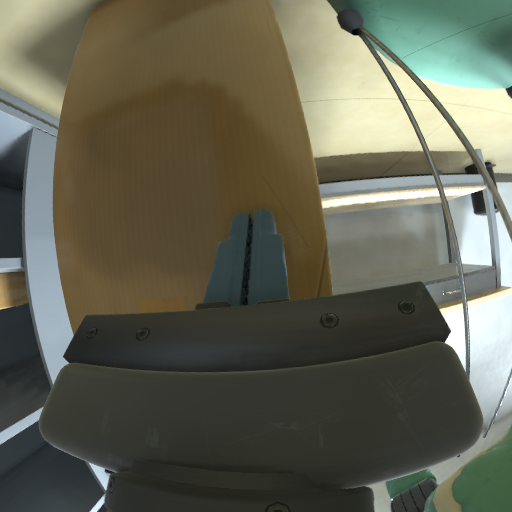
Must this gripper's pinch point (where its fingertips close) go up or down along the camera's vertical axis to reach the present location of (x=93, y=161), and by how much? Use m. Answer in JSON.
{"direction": "up", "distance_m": 0.078}

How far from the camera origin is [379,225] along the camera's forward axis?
1.688 metres

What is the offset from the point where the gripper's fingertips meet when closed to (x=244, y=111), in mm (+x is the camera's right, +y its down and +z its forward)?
(-9, -104, 40)

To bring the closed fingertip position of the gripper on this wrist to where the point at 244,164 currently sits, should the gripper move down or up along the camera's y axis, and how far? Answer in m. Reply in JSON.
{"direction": "up", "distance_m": 0.054}

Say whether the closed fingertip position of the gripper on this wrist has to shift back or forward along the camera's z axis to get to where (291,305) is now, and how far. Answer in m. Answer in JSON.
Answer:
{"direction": "back", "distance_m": 0.086}

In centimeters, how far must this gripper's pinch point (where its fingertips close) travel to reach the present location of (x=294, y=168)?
6.9

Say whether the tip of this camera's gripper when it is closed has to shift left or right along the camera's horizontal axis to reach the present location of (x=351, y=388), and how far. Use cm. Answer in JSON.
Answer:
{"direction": "right", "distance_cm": 1.9}

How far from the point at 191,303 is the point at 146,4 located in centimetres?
39.8

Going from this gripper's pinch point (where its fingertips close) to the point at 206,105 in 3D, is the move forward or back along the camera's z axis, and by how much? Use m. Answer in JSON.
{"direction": "forward", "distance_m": 0.044}

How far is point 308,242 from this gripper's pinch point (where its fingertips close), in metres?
0.055

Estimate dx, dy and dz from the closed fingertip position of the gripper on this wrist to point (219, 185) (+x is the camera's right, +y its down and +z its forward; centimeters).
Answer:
(-2.8, -3.8, 4.4)

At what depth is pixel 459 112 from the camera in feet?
2.201

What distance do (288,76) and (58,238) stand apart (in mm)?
283

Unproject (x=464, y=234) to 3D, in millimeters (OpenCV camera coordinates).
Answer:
(1699, -175, 1592)

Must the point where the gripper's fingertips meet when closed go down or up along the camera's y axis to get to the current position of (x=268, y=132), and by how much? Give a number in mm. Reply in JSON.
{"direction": "up", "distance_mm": 82}

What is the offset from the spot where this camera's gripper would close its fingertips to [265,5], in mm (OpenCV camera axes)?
(11, -261, 35)

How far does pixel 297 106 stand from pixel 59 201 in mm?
261

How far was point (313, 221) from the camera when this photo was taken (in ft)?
0.616

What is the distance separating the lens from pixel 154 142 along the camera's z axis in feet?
0.664

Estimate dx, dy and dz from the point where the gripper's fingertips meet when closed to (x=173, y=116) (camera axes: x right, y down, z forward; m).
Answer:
(-0.074, -0.109, 0.048)
